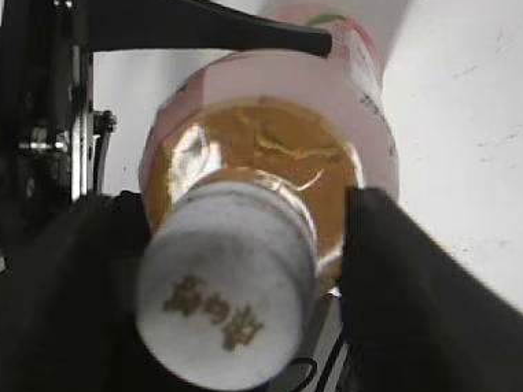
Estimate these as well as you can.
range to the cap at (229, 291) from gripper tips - 19 millimetres
